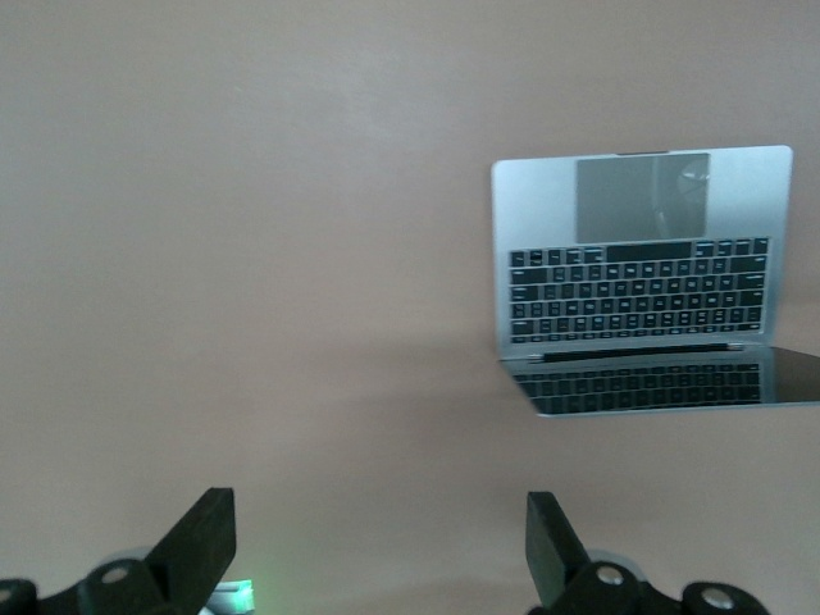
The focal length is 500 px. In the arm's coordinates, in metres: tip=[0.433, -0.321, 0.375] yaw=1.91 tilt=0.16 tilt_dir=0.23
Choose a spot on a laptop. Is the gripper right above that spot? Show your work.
Laptop: pixel (638, 262)
Going straight down, the gripper lands at: (410, 284)
Gap right in the image ≈ 0.241 m
Gap up in the image ≈ 0.021 m
Image right, in the arm's axes = (cos(yaw), sin(yaw)) = (cos(1.91), sin(1.91)) = (-0.333, 0.943)
Image up, in the arm's axes = (-sin(yaw), cos(yaw)) = (-0.943, -0.333)
Move = gap right × image right + gap up × image up = 0.241 × (-0.333, 0.943) + 0.021 × (-0.943, -0.333) = (-0.100, 0.220) m
Goal = tip + move = (0.433, -0.321) + (-0.100, 0.220) = (0.333, -0.101) m
Length of the move = √((-0.100)² + 0.220²) = 0.242 m
Lined up (within 0.02 m)? 0.242 ≥ 0.02, so no
